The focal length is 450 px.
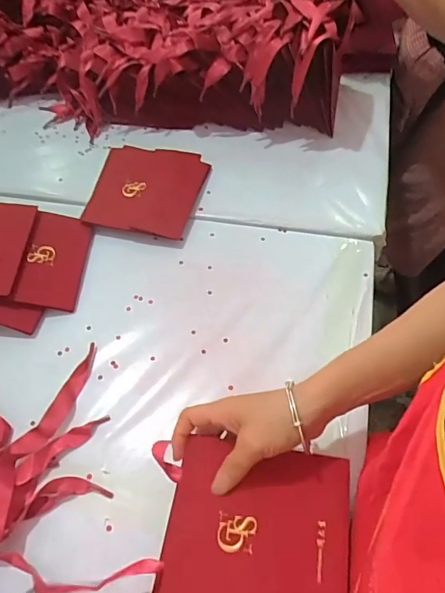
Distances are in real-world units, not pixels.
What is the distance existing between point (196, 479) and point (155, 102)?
0.547 m

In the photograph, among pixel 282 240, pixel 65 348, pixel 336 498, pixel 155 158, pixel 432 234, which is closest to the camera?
pixel 336 498

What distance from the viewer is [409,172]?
816 millimetres

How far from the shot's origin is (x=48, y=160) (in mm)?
685

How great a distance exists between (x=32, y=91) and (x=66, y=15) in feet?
0.586

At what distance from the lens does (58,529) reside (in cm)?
41.4

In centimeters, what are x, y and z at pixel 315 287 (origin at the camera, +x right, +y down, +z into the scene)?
(11.3, -1.1, 54.4)

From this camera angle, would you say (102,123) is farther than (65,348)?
Yes

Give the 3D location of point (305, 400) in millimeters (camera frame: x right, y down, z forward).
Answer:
(64, 81, 347)

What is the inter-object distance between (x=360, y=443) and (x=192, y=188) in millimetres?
400

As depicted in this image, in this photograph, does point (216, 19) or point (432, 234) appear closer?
point (216, 19)

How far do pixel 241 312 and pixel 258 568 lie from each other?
0.867 feet

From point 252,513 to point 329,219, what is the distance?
0.383 m

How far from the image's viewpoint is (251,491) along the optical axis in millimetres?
367

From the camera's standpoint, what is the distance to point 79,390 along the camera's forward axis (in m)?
0.487

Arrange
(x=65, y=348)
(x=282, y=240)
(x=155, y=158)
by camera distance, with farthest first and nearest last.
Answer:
(x=155, y=158), (x=282, y=240), (x=65, y=348)

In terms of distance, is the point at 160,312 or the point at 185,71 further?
the point at 185,71

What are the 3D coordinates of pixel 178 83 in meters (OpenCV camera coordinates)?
(-0.064, -0.305, 0.645)

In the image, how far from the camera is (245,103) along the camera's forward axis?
65.6cm

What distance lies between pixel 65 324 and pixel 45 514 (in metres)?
0.206

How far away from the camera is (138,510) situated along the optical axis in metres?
0.421

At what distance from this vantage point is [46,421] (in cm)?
46.9

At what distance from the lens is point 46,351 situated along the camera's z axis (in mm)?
517
